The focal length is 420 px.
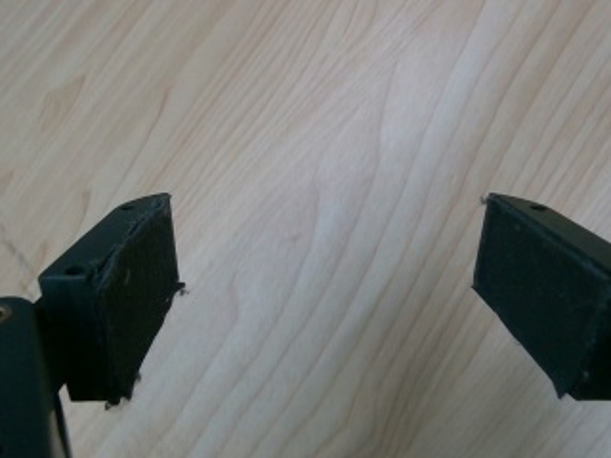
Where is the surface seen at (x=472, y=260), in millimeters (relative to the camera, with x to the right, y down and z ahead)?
(56, 11, 140)

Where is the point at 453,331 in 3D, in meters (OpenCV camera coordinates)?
(0.048, 0.033, 0.136)

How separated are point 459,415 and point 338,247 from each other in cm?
6.8

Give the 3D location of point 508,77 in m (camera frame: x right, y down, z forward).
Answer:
(0.076, -0.057, 0.155)

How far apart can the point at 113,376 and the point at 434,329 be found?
10.1cm

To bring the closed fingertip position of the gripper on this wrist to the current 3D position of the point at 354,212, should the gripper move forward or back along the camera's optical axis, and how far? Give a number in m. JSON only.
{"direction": "forward", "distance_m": 0.050}

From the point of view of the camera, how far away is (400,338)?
14.0cm

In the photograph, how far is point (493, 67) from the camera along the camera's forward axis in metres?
0.158

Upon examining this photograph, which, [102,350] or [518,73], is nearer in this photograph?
[102,350]

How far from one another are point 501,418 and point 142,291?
0.110 m

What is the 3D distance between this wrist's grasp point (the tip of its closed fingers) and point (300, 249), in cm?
5.4

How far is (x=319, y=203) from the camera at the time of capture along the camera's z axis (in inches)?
6.42

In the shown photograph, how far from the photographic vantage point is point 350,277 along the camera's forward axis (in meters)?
0.151

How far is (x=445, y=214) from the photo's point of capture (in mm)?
147

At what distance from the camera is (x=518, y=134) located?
0.148 m

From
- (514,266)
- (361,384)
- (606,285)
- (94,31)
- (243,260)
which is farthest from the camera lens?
(94,31)

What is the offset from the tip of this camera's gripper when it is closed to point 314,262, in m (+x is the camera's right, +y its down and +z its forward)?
(0.000, 0.017, 0.049)

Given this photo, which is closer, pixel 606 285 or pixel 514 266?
pixel 606 285

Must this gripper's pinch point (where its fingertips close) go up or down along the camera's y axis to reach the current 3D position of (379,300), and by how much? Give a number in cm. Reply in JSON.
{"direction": "down", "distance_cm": 3.0}

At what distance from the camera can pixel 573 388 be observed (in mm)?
75

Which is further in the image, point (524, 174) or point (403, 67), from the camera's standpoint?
point (403, 67)

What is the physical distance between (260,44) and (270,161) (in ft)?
0.212

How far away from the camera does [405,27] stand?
0.176m

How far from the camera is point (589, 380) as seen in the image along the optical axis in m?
0.074

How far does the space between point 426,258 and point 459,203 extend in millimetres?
23

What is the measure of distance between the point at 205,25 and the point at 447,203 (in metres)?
0.157

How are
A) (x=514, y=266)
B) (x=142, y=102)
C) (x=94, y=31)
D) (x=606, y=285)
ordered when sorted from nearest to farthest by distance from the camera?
(x=606, y=285)
(x=514, y=266)
(x=142, y=102)
(x=94, y=31)
